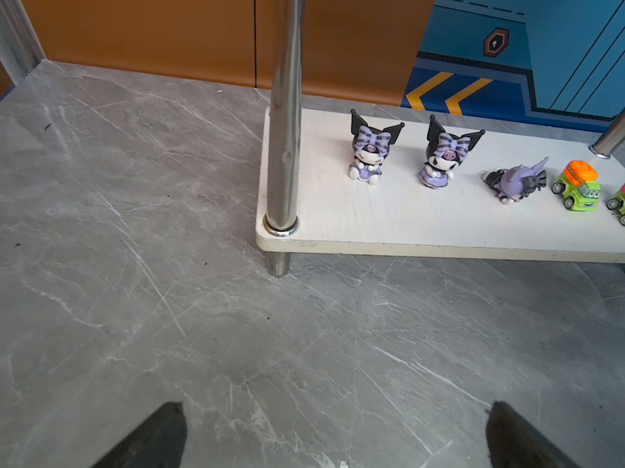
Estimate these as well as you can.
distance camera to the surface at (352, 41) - 20.7 in
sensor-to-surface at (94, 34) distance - 20.1 in
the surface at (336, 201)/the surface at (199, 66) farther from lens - the surface at (199, 66)
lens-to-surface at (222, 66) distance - 21.6 in
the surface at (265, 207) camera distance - 11.0 in
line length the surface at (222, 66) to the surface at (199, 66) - 1.5 in
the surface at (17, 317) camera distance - 10.5 in
